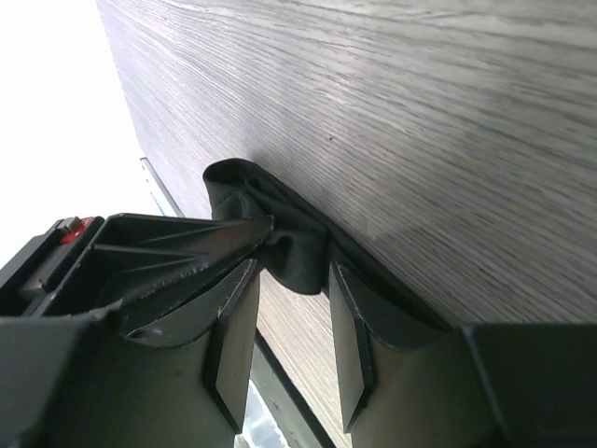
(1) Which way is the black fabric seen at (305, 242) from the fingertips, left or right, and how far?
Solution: Relative to the jaws, the side-to-side position of the black fabric is 0.5 centimetres right.
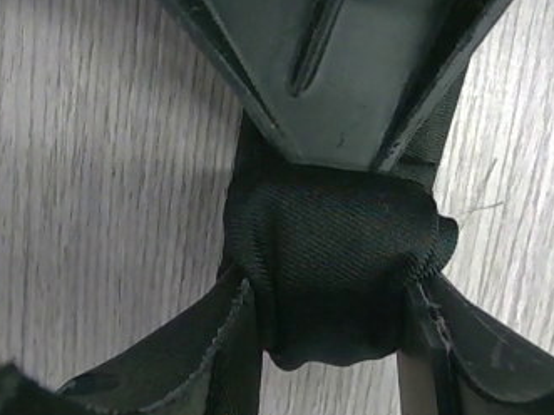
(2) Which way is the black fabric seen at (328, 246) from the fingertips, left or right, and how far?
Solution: Relative to the jaws, the side-to-side position of the black fabric seen at (328, 246) is 0.1 centimetres left.
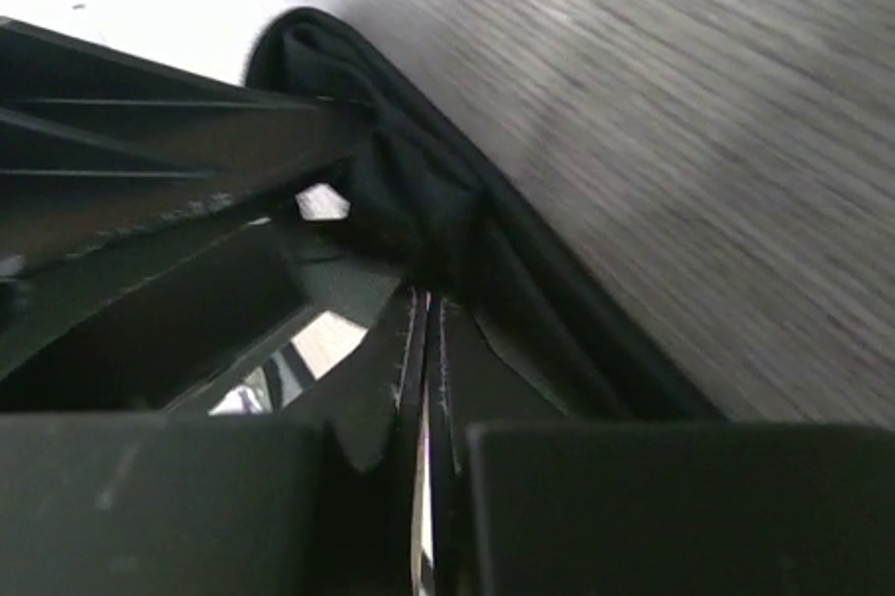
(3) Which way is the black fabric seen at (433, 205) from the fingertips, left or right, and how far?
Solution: Relative to the jaws, the side-to-side position of the black fabric is 0.1 centimetres right.
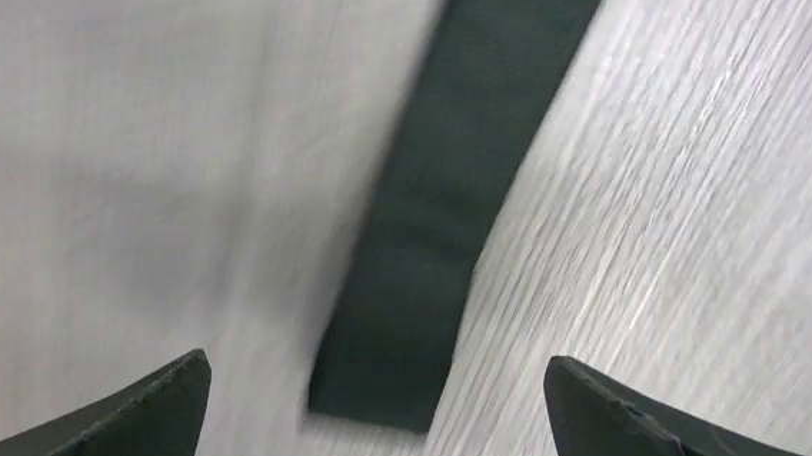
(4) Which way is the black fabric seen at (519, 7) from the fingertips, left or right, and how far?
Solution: Relative to the jaws, the side-to-side position of the black fabric seen at (519, 7) is 3.3 centimetres right.
